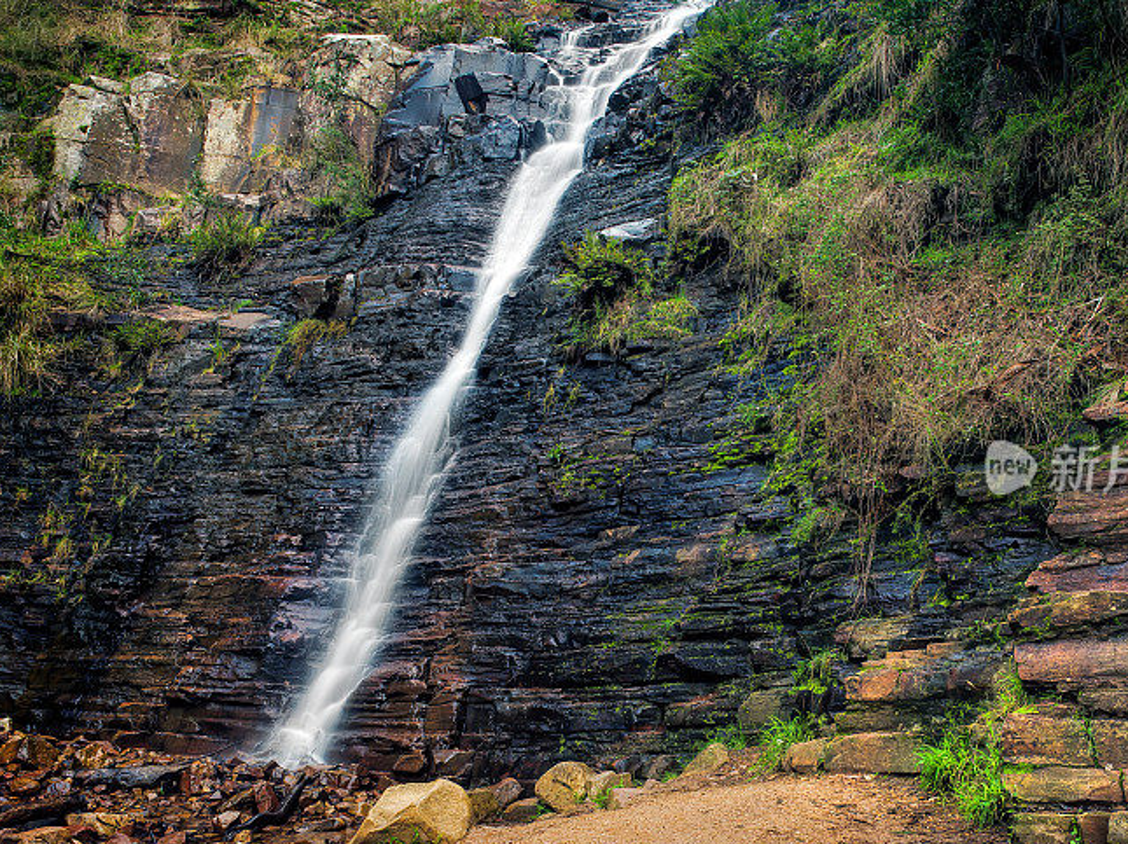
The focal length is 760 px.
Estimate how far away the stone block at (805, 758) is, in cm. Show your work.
Endpoints: (784, 755), (826, 755)
Physical span ≈ 28.3 cm
Span in pixels = 826 − 784 = 42 px
Distance from the camera = focal length × physical span ÷ span in pixels = 760 × 28.3 ÷ 42 = 512.1 cm
